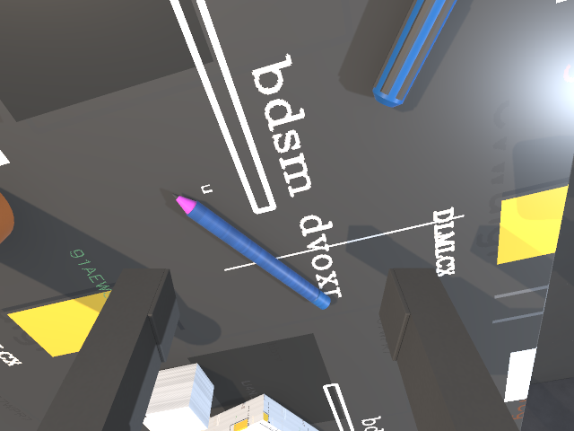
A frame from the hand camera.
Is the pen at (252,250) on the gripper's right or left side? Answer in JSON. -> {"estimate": "left"}
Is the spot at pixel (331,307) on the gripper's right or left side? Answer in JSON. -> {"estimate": "right"}
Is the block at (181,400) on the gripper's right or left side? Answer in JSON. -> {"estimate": "left"}
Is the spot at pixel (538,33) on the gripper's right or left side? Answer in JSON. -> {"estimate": "right"}
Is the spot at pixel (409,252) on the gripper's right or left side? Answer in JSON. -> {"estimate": "right"}
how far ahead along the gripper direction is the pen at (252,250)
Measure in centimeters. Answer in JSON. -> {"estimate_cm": 9.6}
